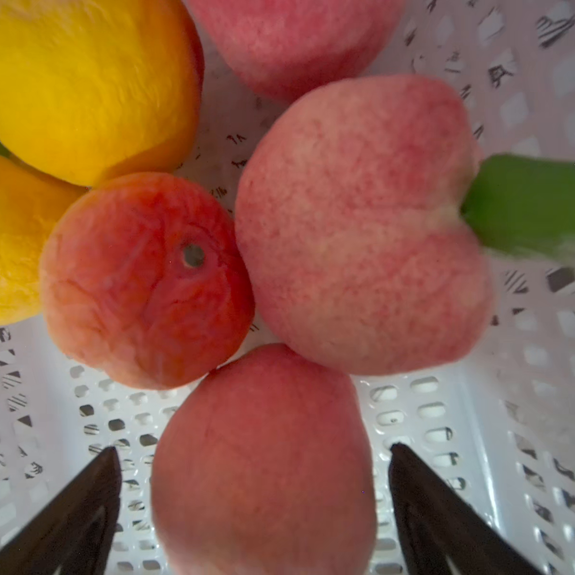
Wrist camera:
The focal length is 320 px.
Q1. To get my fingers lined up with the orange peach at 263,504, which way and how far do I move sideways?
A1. Right: 0.002 metres.

